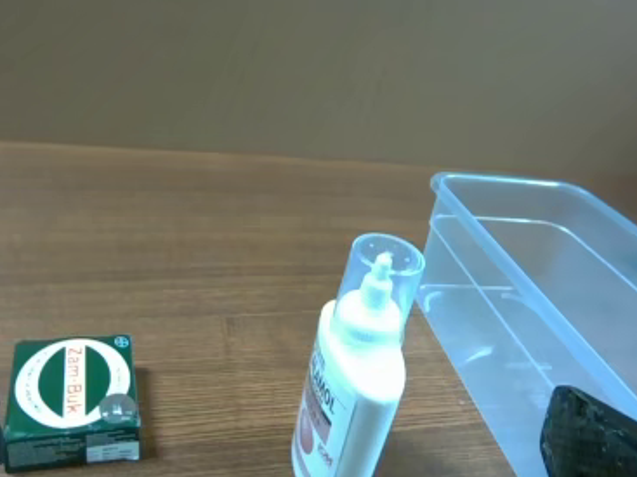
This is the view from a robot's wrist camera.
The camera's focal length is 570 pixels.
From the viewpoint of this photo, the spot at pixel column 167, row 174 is 54.9 cm away.
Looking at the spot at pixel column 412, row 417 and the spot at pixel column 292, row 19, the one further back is the spot at pixel column 292, row 19.
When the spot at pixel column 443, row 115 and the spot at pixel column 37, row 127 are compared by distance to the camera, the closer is the spot at pixel column 37, row 127.
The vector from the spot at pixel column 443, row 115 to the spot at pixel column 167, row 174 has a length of 31.5 cm.
